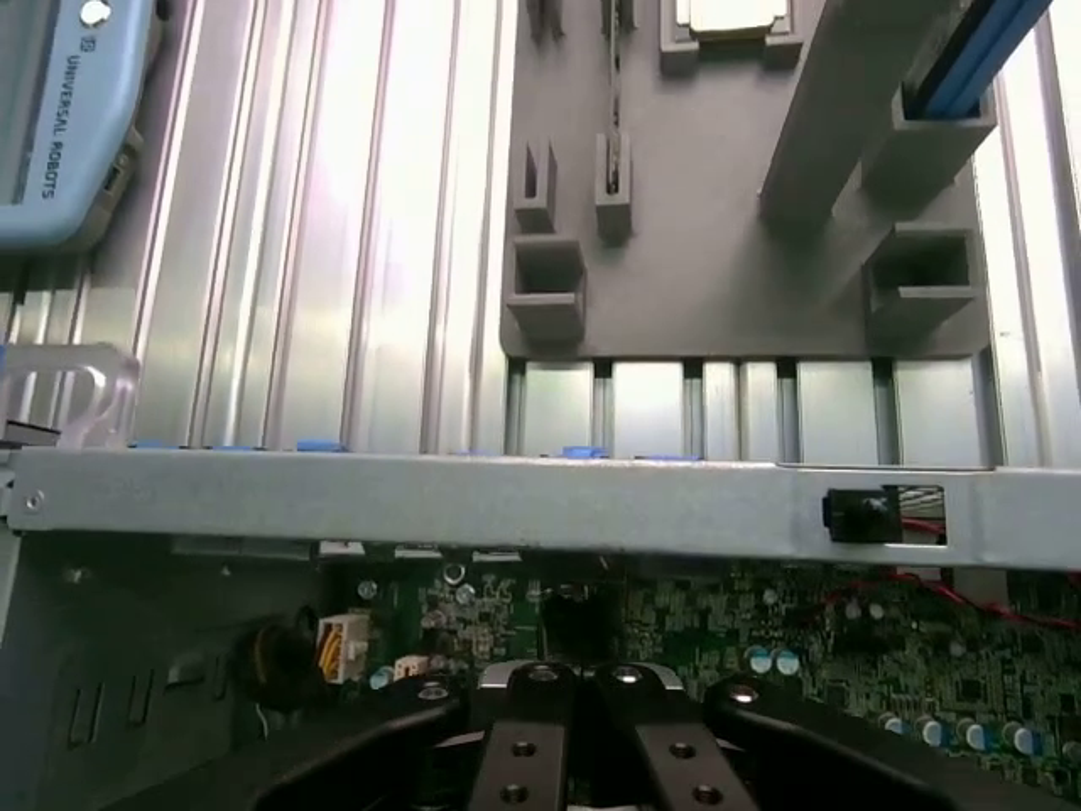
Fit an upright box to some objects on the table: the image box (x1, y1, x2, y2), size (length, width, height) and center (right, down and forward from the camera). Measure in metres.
gray plastic tool holder: [863, 223, 983, 355], [0.037, 0.032, 0.045], [0.150, -0.045, 0.268] m

